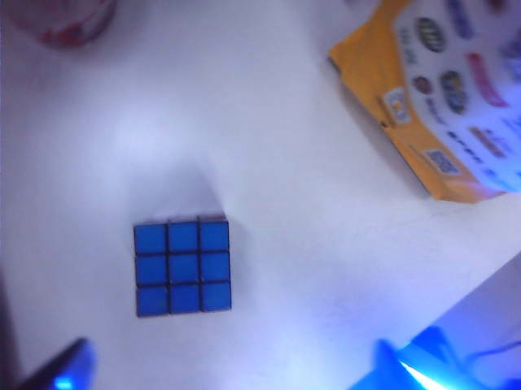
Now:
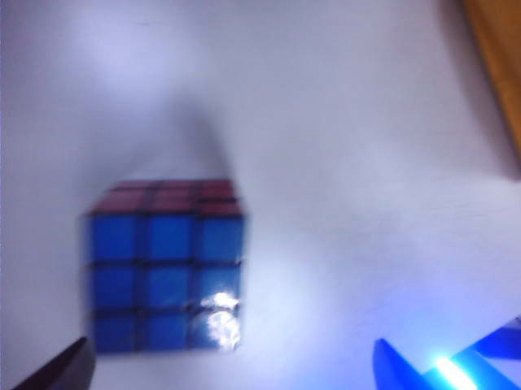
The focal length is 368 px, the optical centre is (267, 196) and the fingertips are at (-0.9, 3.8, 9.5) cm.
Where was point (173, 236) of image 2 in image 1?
[186, 236]
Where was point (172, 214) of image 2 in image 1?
[184, 223]
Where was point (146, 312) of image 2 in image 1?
[172, 285]
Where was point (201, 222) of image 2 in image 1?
[202, 227]
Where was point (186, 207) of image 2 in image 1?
[193, 220]
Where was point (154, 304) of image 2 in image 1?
[176, 279]
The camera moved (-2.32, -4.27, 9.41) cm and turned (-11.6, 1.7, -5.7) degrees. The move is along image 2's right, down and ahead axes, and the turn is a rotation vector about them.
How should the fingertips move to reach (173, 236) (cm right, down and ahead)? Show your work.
Match in image 1: (186, 236)
Lens distortion: small
Without the rotation = (186, 236) rotated by (11.6, -1.7, 5.7) degrees = (175, 152)
Shift in y = 152 − 236 = -84 px
Pixels from centre = 152 − 196 = -44 px
Depth = (focal length × move down − pixels from centre × move ahead) ÷ shift = (368 × (-4.27) − (-44) × 9.41) ÷ (-84) = (-1571.36 − (-414.04)) ÷ (-84) = -1157.32 ÷ (-84) = 13.8 cm
Right of the camera = (x − centre x) × depth ÷ focal length = (173 − 267) × 13.8 ÷ 368 = -3.5 cm
Down from the camera = (y − centre y) × depth ÷ focal length = (236 − 196) × 13.8 ÷ 368 = 1.5 cm
From the fingertips = (right, down, depth) − fingertips = (-3.5, 1.5, 13.8) − (-0.9, 3.8, 9.5) = (-2.6, -2.3, 4.3) cm
Between the fingers? no
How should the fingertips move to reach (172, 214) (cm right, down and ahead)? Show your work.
Match in image 1: (184, 223)
Lens distortion: small
Without the rotation = (184, 223) rotated by (11.6, -1.7, 5.7) degrees = (173, 139)
Shift in y = 139 − 214 = -75 px
Pixels from centre = 139 − 196 = -57 px
Depth = (focal length × move down − pixels from centre × move ahead) ÷ shift = (368 × (-4.27) − (-57) × 9.41) ÷ (-75) = (-1571.36 − (-536.37)) ÷ (-75) = -1034.99 ÷ (-75) = 13.8 cm
Right of the camera = (x − centre x) × depth ÷ focal length = (172 − 267) × 13.8 ÷ 368 = -3.6 cm
Down from the camera = (y − centre y) × depth ÷ focal length = (214 − 196) × 13.8 ÷ 368 = 0.7 cm
From the fingertips = (right, down, depth) − fingertips = (-3.6, 0.7, 13.8) − (-0.9, 3.8, 9.5) = (-2.7, -3.1, 4.3) cm
Between the fingers? no
